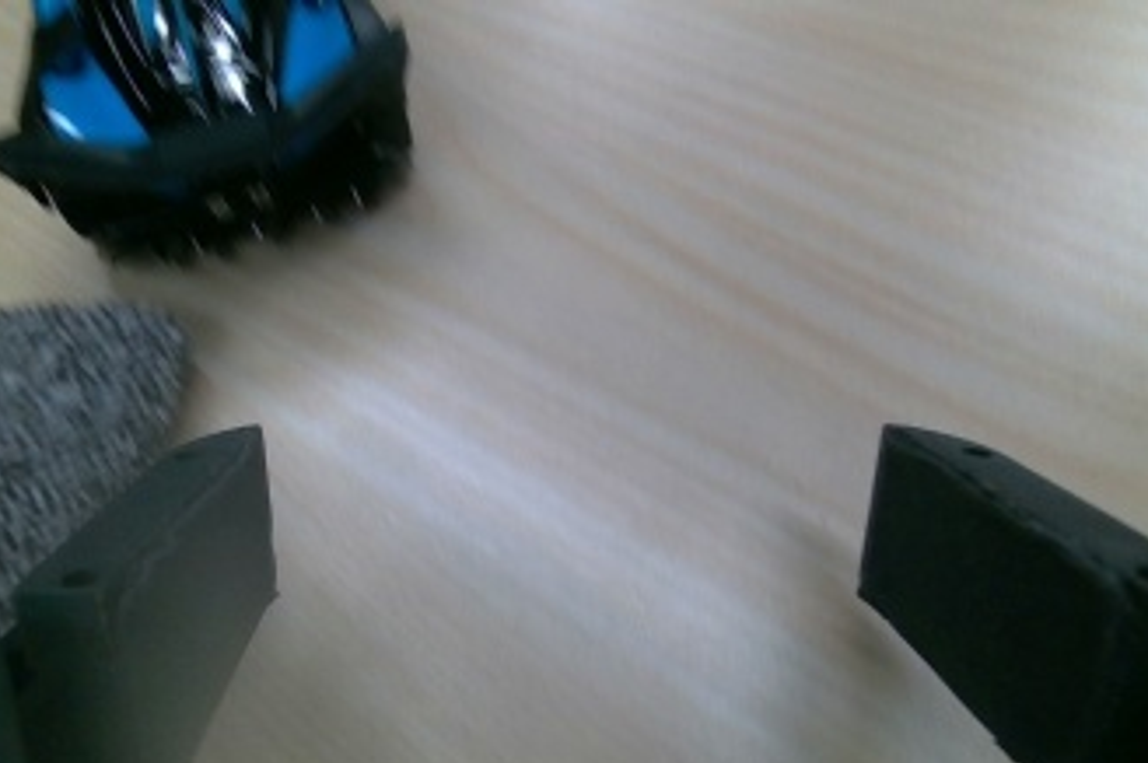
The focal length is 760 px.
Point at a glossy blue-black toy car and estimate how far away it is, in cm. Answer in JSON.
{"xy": [215, 131], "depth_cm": 12.4}
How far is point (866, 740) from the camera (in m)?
0.100
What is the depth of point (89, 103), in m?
0.127
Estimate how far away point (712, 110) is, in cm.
15.3
